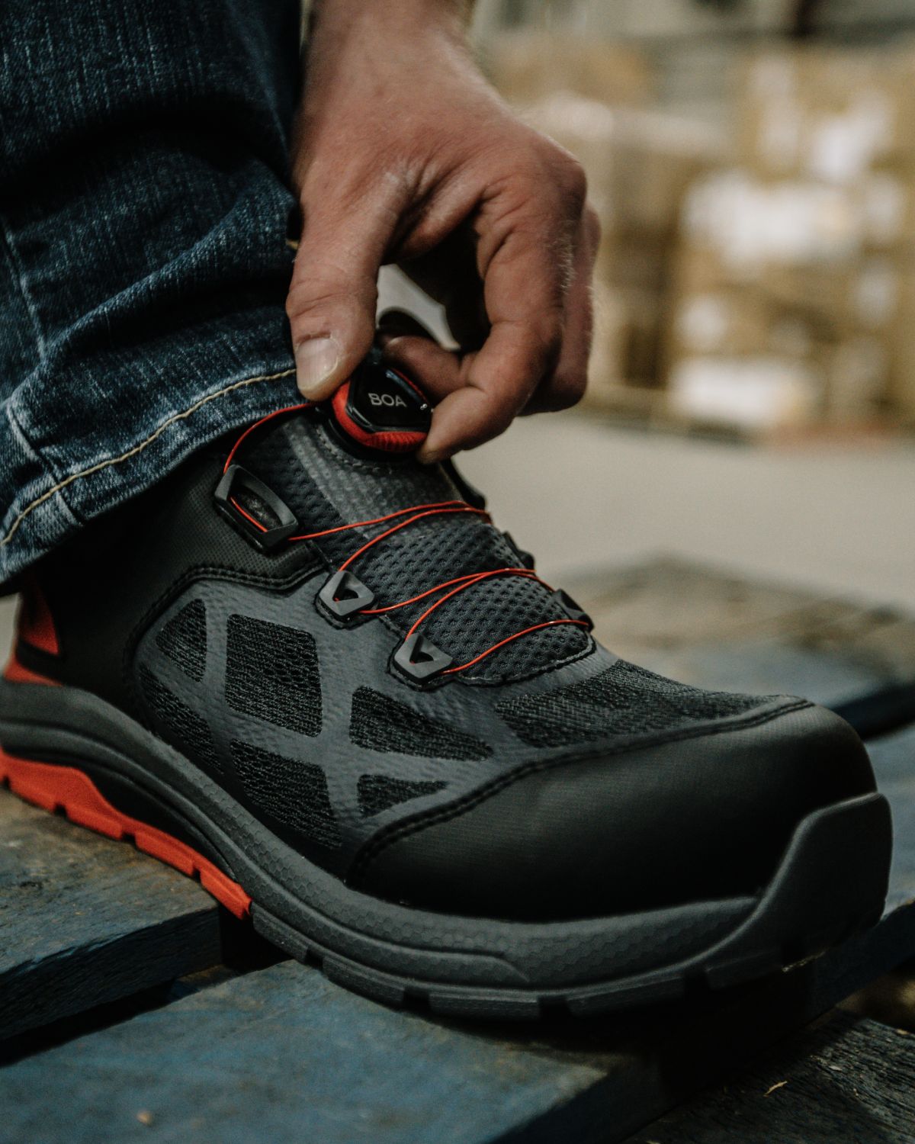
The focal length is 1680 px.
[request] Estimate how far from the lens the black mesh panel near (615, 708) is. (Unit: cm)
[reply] 48.4
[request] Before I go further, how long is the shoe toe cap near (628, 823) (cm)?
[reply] 14.0
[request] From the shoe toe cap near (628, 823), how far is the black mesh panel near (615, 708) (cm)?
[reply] 4.1
